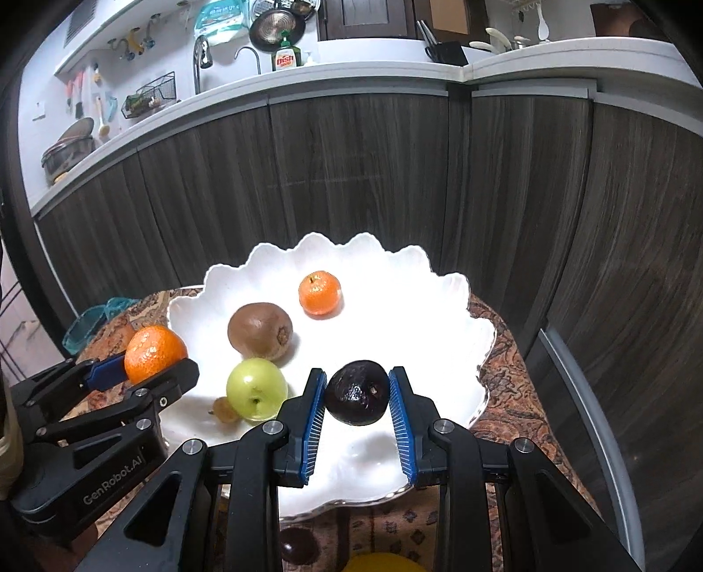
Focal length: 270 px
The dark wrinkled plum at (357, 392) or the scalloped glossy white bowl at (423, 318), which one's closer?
the dark wrinkled plum
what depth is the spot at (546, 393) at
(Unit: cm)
approx. 31.1 centimetres
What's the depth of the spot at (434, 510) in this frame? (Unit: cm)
approx. 12.7 centimetres
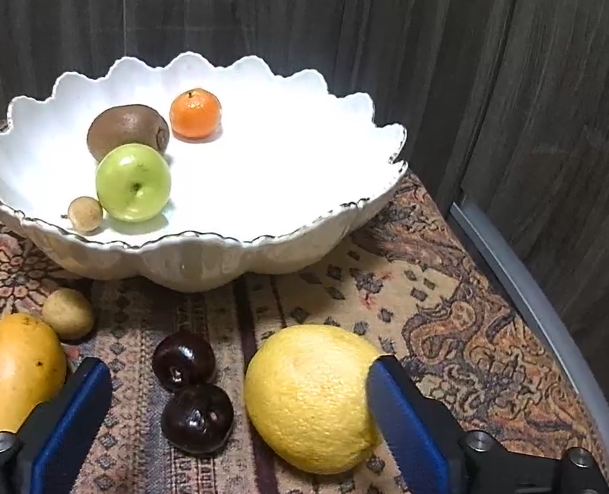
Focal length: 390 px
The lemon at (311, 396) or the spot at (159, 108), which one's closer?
the lemon at (311, 396)
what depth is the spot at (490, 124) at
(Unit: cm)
approx. 39.7 centimetres
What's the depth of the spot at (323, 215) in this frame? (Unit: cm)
approx. 15.9 centimetres
